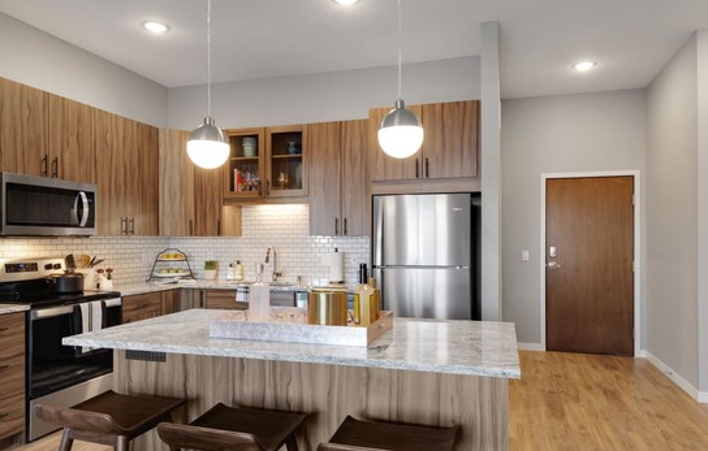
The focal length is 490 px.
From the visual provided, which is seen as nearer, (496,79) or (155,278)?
(496,79)

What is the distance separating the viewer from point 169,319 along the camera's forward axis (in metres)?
2.60

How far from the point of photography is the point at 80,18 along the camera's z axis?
3.72 metres

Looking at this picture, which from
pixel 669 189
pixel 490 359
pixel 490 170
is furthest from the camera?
pixel 669 189

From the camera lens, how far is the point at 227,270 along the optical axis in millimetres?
5163

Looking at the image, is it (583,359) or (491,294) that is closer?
(491,294)

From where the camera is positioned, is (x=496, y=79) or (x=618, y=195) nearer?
(x=496, y=79)

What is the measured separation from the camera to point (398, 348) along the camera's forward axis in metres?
1.88

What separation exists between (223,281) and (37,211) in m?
1.91

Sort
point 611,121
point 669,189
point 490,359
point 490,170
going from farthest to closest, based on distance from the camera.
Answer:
point 611,121, point 669,189, point 490,170, point 490,359

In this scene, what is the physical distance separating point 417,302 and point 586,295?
267 cm

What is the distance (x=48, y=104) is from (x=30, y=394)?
6.74 ft

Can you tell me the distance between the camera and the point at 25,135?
3.47m

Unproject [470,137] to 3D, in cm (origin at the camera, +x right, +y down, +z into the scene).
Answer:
(94, -71, 392)

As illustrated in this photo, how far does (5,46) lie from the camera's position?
145 inches

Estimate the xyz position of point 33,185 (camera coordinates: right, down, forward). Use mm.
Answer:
(-2262, -283, 3477)

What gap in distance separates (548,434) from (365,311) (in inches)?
79.1

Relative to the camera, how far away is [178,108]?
5332 mm

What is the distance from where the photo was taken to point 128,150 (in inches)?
175

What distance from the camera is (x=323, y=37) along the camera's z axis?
4.01 m

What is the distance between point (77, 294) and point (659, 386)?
491cm

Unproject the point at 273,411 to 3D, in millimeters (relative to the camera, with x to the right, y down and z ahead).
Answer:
(-341, 794, 2066)

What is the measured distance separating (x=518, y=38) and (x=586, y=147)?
6.60 ft
